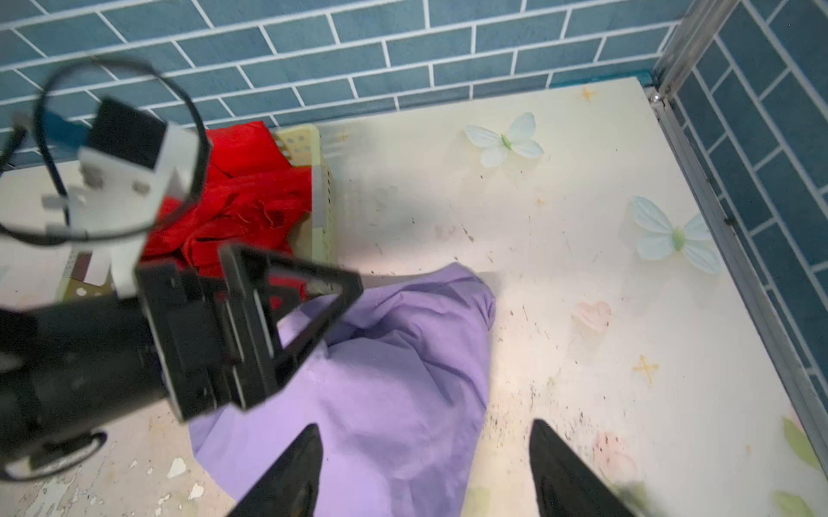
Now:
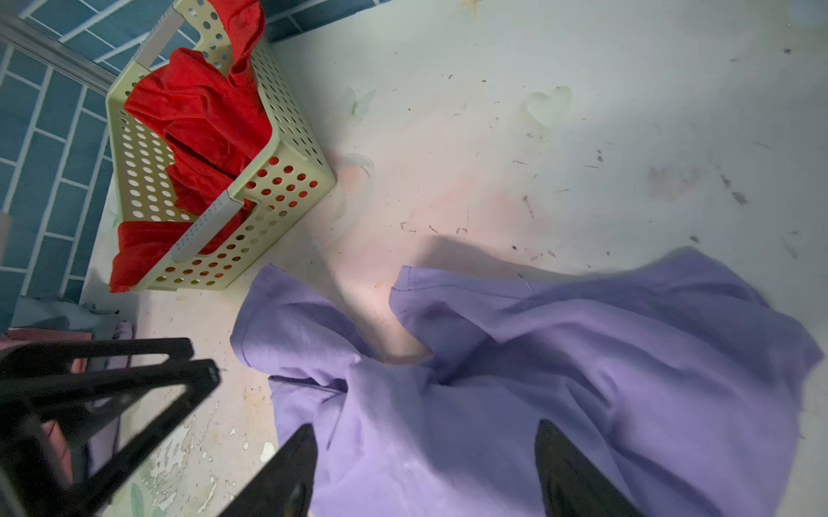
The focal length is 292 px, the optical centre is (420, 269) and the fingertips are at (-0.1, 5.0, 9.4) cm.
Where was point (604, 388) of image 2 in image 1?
[415, 331]
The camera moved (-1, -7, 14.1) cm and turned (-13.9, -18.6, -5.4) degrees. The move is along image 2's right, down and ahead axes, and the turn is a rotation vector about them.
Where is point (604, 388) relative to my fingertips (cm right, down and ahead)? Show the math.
Same point in image 1: (415, 331)
Lens distortion: small
Without the rotation = (415, 331) rotated by (13.9, 18.6, 5.4) degrees = (509, 264)
Disparity in y = 264 - 388 = -124 px
Pixels from centre = 264 - 269 = -5 px
Depth = (focal length * move down - pixels from centre * move ahead) / disparity = (292 * (-7) - (-5) * 14.1) / (-124) = (-2044 - (-70.5)) / (-124) = -1973.5 / (-124) = 15.9 cm
Right of the camera ≈ 10.0 cm
Down from the camera ≈ 6.0 cm
Offset = (right, down, depth) - fingertips = (10.0, 6.0, 15.9) - (-0.1, 5.0, 9.4) = (10.1, 1.0, 6.5) cm
Between the fingers? no
